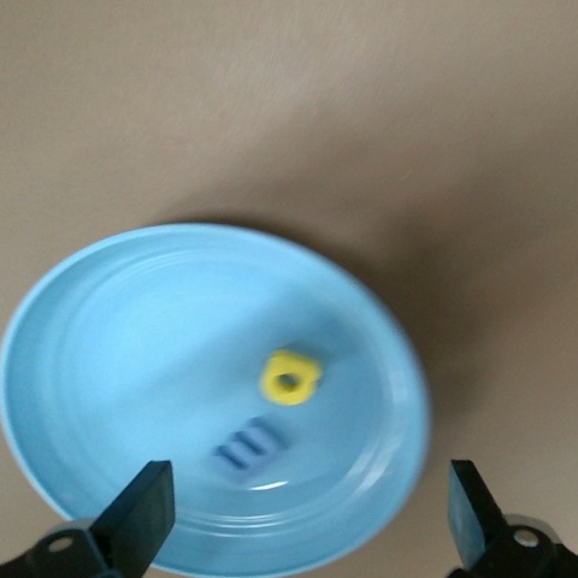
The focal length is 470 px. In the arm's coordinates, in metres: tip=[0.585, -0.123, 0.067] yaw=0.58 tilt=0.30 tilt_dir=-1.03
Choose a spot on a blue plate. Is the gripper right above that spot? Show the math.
Blue plate: at (99, 325)
Where the gripper would land: (321, 375)
Offset right in the image ≈ -0.103 m
Offset up in the image ≈ 0.027 m
Image right, in the arm's axes = (cos(yaw), sin(yaw)) = (cos(0.58), sin(0.58)) = (0.836, 0.548)
Image up, in the arm's axes = (-sin(yaw), cos(yaw)) = (-0.548, 0.836)
Move = offset right × image right + offset up × image up = -0.103 × (0.836, 0.548) + 0.027 × (-0.548, 0.836) = (-0.101, -0.034) m
Goal = tip + move = (0.585, -0.123) + (-0.101, -0.034) = (0.484, -0.157) m
Distance to move = √((-0.101)² + (-0.034)²) = 0.107 m
Lined up (within 0.02 m)? 0.107 ≥ 0.02, so no
